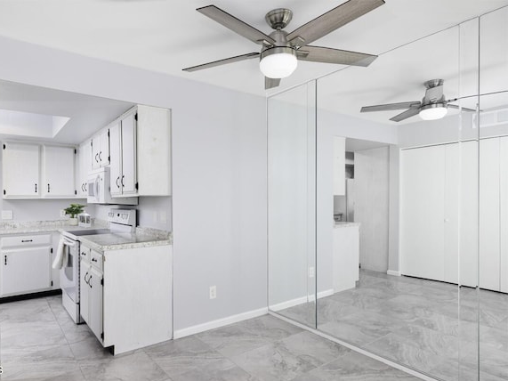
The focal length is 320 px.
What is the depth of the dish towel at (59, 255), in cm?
359.0
